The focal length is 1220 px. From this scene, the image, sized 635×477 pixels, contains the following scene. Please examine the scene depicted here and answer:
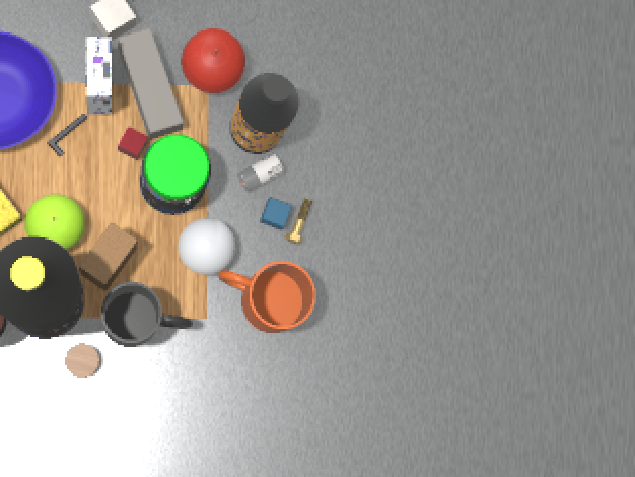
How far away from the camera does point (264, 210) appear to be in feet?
4.768

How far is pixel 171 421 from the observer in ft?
4.666

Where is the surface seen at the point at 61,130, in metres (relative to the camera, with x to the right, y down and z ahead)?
(-0.305, -0.128, 1.441)

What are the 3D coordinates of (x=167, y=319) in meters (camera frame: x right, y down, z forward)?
(-0.166, 0.089, 1.349)

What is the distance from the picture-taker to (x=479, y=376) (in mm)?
1488

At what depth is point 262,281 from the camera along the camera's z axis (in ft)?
4.779

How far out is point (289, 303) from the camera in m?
1.458

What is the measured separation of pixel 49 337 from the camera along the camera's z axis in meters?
1.396

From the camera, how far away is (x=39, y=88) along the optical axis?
1.434 metres

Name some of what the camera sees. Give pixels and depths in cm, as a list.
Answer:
- bottle [37, 287]: 112.2 cm
- mug [136, 315]: 142.7 cm
- box [108, 256]: 134.9 cm

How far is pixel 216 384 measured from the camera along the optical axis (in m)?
1.436
